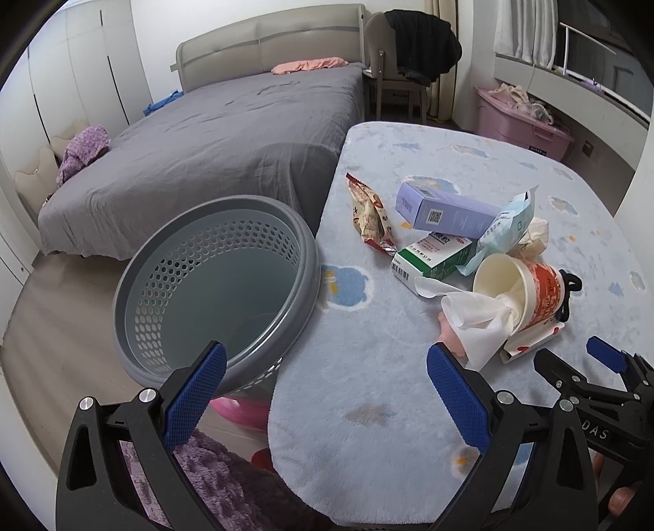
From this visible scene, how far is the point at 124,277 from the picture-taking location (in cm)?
25.3

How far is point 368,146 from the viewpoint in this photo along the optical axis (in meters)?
0.437

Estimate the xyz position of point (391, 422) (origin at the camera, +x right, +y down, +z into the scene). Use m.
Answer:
(0.048, 0.112, 0.161)

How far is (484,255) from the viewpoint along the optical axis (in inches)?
7.74

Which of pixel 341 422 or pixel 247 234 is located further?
pixel 247 234

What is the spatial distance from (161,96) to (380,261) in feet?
10.940

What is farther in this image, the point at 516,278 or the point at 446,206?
the point at 446,206

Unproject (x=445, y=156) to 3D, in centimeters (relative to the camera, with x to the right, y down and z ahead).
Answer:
(22.6, -22.3, 40.6)

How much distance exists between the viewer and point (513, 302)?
6.73 inches

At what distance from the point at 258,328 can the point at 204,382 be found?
40.3cm

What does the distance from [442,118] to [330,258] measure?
2.167 meters

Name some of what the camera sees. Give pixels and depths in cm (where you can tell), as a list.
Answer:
- black jacket (412, 61)
- pink storage box (518, 123): 78.6 cm
- snack wrapper (367, 213): 25.9 cm
- purple fluffy cloth (204, 482)
- fluffy blue table (367, 409): 16.9 cm
- grey perforated bin (217, 286): 40.7 cm

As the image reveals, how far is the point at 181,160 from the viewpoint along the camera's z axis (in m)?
0.442

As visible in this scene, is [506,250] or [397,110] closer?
[506,250]

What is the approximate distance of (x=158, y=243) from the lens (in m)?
0.303

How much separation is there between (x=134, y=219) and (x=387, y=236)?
660 mm

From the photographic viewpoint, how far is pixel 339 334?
211 millimetres

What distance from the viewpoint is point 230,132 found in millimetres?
470
